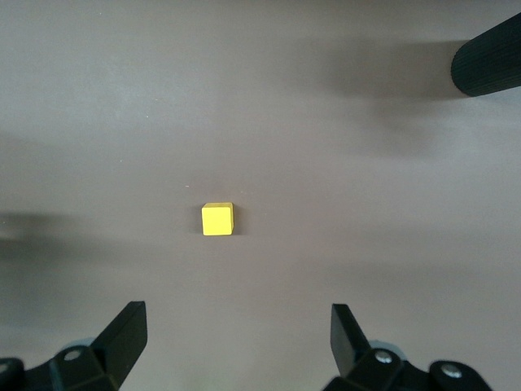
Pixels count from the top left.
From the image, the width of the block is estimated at 5 centimeters.
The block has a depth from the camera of 54 centimeters.
